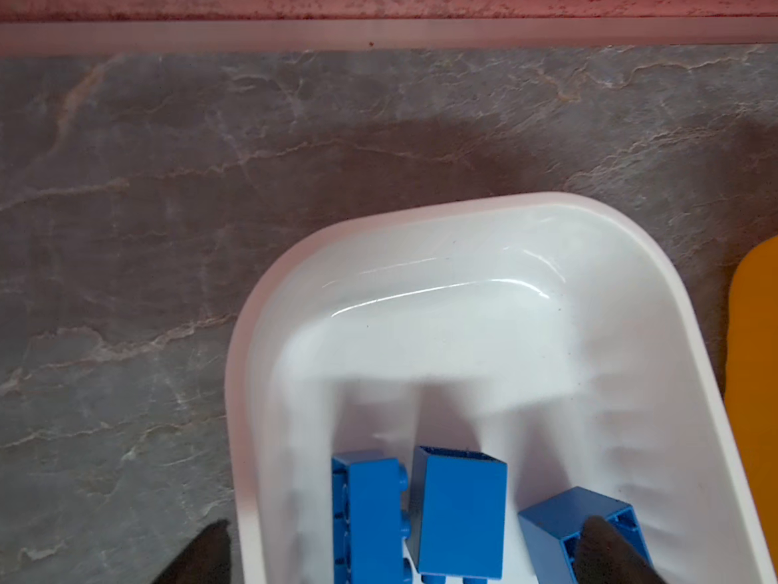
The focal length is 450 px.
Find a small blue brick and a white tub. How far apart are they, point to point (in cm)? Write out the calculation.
Small blue brick: pixel (367, 478), depth ≈ 16.5 cm
White tub: pixel (496, 326), depth ≈ 21.5 cm
Gap across the image ≈ 7.5 cm
Depth gap = 21.5 - 16.5 = 5.0 cm
Distance = √(gap across the image² + depth gap²) = √(7.5² + 5.0²) = 9.0 cm
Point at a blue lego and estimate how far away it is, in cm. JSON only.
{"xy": [460, 481], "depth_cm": 17.0}
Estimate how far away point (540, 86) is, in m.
0.254
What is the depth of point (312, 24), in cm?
24.6
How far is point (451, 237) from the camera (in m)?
0.173
